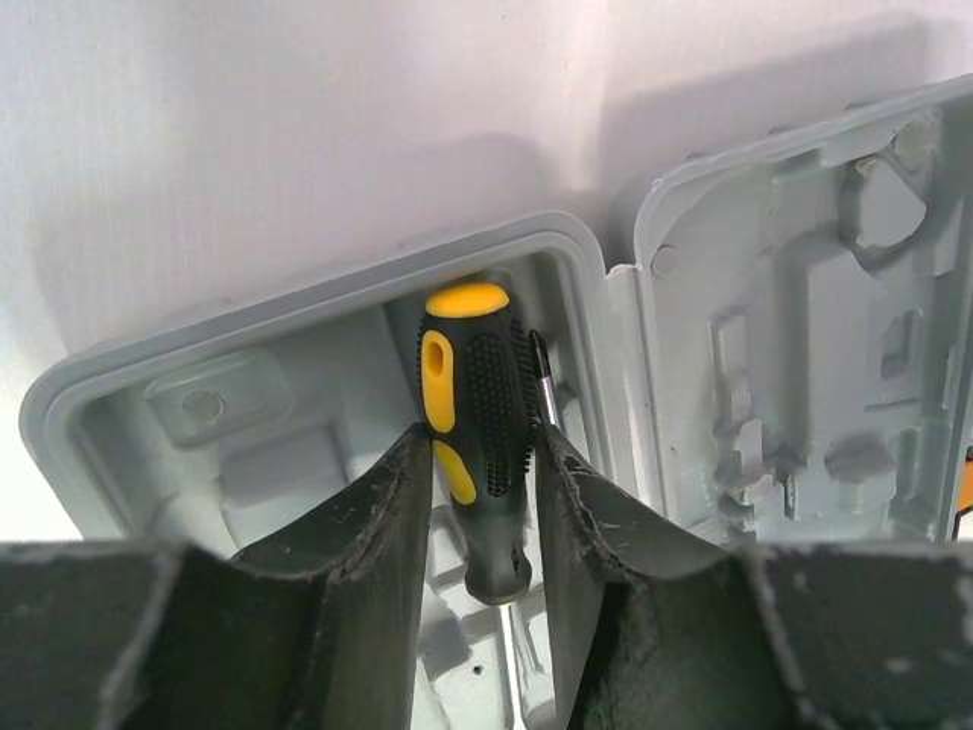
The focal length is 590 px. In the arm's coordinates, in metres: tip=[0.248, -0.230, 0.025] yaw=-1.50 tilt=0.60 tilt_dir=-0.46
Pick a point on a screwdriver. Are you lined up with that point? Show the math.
Screwdriver: at (475, 380)
Spot straight below the gripper: (482, 439)
Offset right in the picture: about -0.006 m
Offset up in the picture: about 0.023 m
Picture right, in the arm's axes = (cos(yaw), sin(yaw)) = (cos(-1.50), sin(-1.50)) = (0.071, -0.997)
Picture up, in the arm's axes = (-sin(yaw), cos(yaw)) = (0.997, 0.071)
Move = offset right * picture right + offset up * picture up = -0.006 * (0.071, -0.997) + 0.023 * (0.997, 0.071) = (0.023, 0.008) m
Goal = tip + move = (0.248, -0.230) + (0.023, 0.008) = (0.271, -0.222) m
Distance to move = sqrt(0.023^2 + 0.008^2) = 0.024 m
Lined up (within 0.02 m)? 0.024 >= 0.02, so no
